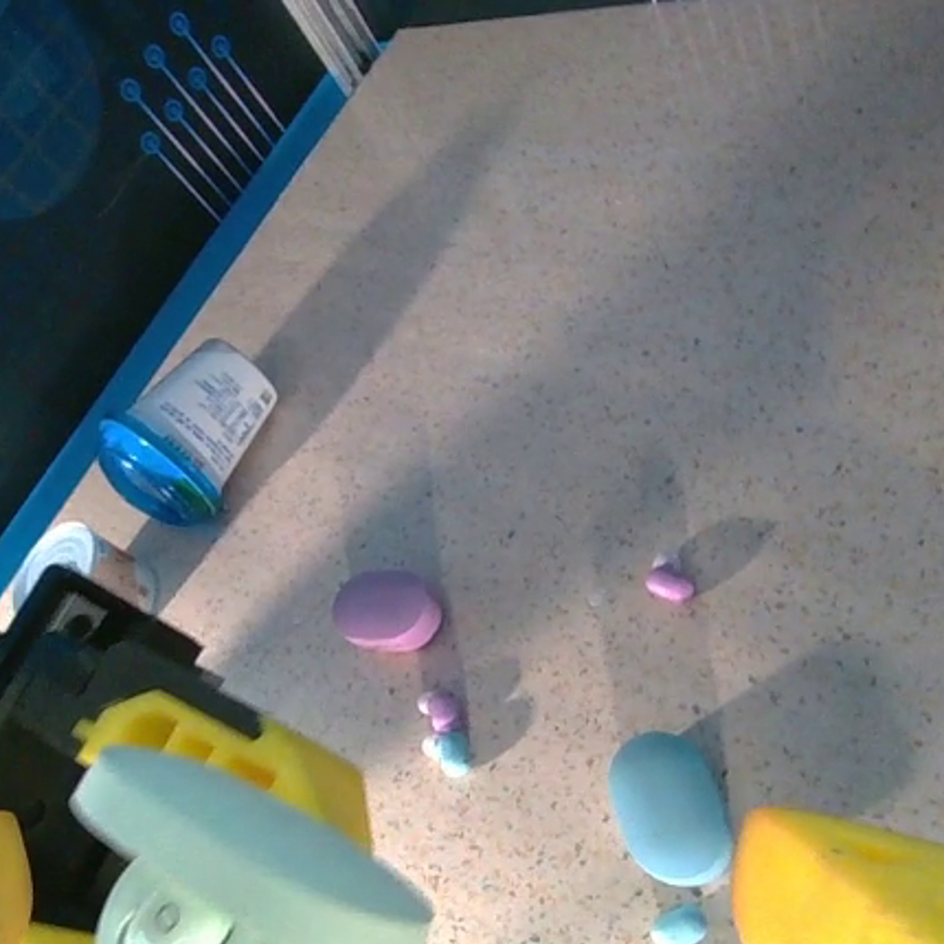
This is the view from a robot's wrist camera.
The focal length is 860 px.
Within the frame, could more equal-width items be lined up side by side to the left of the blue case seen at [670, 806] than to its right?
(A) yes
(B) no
A
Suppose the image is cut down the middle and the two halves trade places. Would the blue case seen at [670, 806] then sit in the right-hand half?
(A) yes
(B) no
B
